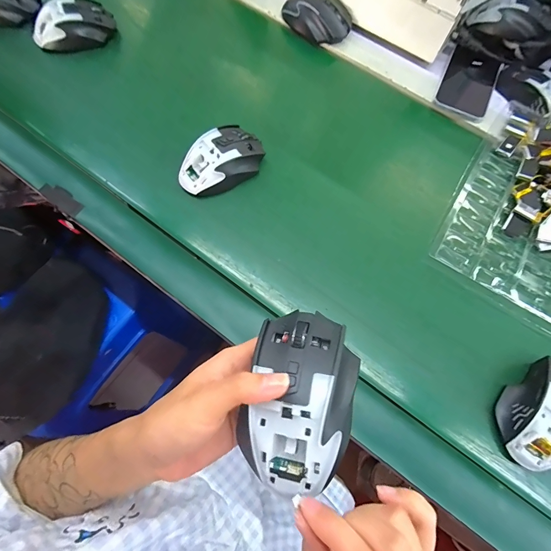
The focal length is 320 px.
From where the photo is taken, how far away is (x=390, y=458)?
0.33 meters

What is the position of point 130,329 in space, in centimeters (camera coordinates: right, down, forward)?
(-26.2, 9.8, 57.6)

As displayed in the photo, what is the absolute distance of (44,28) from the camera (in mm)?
481

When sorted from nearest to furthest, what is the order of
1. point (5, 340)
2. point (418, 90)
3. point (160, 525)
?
point (160, 525) < point (5, 340) < point (418, 90)

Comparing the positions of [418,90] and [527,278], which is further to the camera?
[418,90]

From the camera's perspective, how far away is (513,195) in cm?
42.3

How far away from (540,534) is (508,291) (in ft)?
0.80

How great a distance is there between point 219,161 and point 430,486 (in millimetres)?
426

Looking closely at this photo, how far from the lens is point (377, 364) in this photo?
1.156 feet

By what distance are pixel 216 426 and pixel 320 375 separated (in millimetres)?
70

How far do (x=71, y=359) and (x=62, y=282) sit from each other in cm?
12.5

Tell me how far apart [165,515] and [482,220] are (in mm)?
474

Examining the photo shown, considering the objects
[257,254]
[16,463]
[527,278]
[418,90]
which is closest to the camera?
[16,463]

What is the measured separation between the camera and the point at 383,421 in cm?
33.4

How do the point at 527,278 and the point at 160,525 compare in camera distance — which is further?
the point at 527,278

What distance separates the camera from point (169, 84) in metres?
0.68

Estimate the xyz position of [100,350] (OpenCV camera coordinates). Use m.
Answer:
(-0.286, 0.123, 0.522)

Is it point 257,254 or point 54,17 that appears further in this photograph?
point 257,254

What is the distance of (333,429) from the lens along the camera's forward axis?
0.19 m

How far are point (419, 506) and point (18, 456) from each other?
0.34 meters

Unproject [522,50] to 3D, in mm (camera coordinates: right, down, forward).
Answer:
(395, -359, 509)

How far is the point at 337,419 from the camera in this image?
19.1cm

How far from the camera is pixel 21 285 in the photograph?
1.734ft
